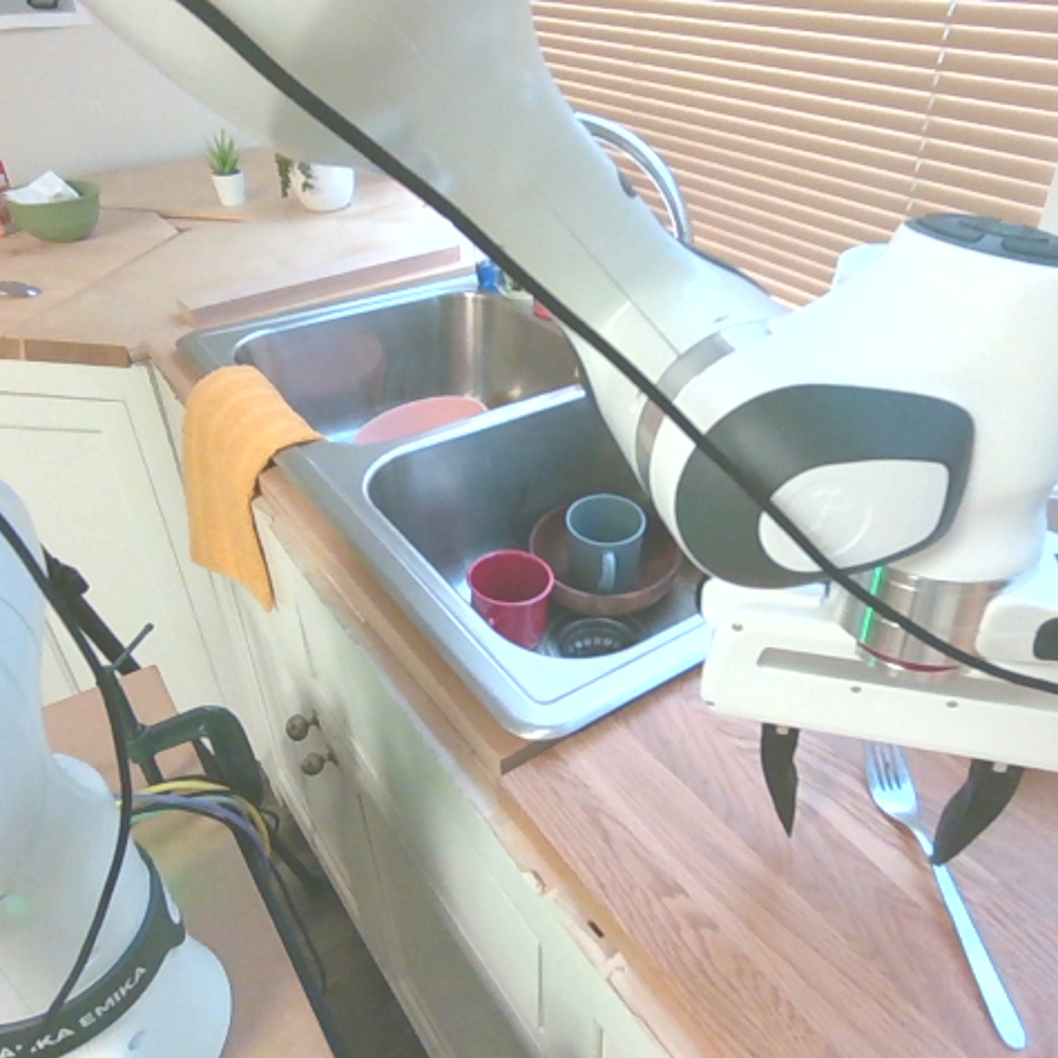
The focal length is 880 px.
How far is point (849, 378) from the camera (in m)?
0.302
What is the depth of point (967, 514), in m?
0.340
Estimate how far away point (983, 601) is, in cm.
36.1
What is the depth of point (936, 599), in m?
0.363
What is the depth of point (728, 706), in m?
0.466
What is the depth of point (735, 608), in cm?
43.1
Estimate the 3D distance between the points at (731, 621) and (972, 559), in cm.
12.0
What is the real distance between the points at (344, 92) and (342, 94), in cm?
0.1
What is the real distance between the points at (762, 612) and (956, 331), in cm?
16.9
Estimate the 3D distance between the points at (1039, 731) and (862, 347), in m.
0.227
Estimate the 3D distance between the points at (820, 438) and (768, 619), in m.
0.154
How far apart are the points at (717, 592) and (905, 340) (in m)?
0.176
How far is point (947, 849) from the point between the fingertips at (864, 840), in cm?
4.6
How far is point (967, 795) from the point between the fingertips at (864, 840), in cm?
7.8
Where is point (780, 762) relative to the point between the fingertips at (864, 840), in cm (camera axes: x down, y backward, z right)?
-5.3, 2.7, -5.7
